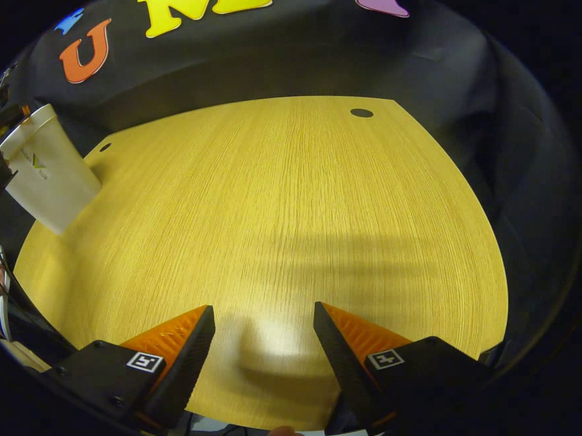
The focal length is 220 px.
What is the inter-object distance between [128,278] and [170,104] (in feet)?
2.001

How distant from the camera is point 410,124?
0.396 m

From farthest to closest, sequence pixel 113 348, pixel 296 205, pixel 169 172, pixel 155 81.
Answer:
pixel 155 81
pixel 169 172
pixel 296 205
pixel 113 348

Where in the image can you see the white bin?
[51,174]

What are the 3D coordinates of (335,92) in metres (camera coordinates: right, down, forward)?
(0.138, -0.399, 0.495)

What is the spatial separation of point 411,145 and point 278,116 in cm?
29.9

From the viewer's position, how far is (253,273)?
216mm

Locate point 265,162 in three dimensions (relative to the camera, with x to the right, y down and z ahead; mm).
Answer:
(-40, -103, 332)

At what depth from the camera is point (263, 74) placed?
1.471 ft

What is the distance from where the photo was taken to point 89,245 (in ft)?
0.809

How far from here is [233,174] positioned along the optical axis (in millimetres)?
320

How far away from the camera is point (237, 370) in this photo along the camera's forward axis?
0.148 meters

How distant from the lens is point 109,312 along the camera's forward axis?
0.177m

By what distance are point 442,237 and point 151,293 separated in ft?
1.203

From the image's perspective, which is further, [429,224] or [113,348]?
[429,224]

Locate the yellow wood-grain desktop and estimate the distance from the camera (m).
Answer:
(290,204), 0.271 m

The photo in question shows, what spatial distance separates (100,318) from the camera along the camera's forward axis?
16.8 centimetres

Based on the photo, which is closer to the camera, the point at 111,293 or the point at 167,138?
the point at 111,293

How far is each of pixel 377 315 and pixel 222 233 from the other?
8.09 inches
